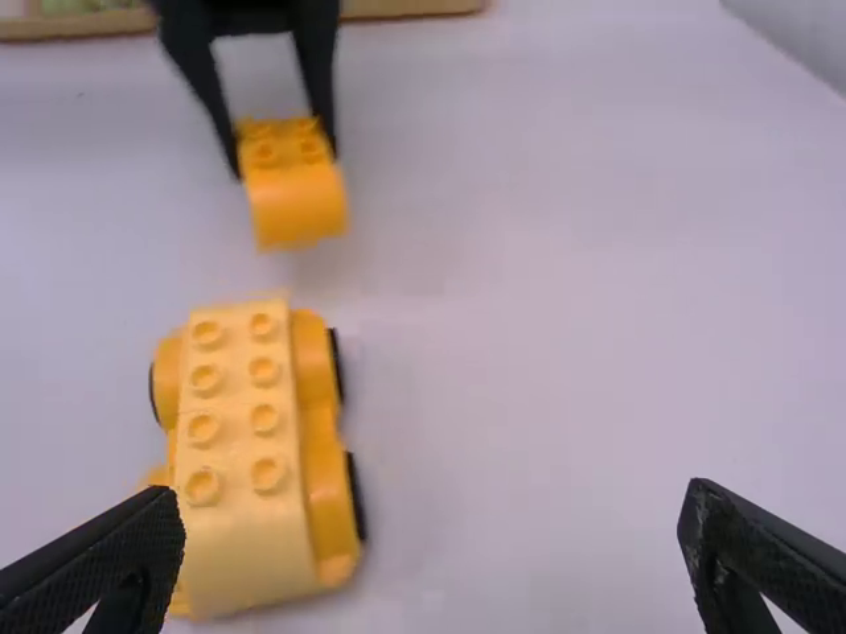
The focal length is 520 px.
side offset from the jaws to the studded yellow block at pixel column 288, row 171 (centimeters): left: 4.9
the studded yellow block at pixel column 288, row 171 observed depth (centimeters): 18.1
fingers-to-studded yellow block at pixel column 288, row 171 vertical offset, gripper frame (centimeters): up: 4.2
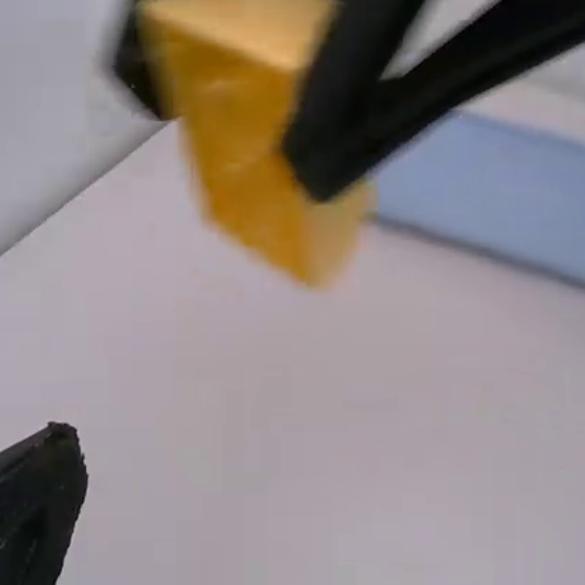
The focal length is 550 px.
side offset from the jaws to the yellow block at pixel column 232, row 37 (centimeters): left: 1.7
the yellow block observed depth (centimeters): 8.1
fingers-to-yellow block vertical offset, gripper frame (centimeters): up: 6.5
